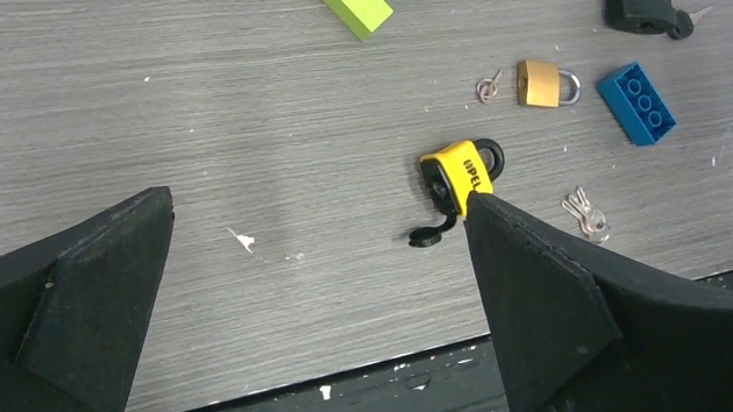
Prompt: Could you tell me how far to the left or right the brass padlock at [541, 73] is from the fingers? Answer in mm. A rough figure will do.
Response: Approximately 176 millimetres to the right.

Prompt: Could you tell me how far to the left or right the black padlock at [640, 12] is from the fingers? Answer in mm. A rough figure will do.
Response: Approximately 267 millimetres to the right.

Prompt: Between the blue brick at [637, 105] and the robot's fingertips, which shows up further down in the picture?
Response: The robot's fingertips are further down in the picture.

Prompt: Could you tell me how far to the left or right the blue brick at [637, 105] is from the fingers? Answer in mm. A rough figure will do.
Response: Approximately 261 millimetres to the right.

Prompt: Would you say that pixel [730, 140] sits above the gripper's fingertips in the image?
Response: Yes.

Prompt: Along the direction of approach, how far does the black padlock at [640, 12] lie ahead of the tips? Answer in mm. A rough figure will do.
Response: About 267 millimetres.

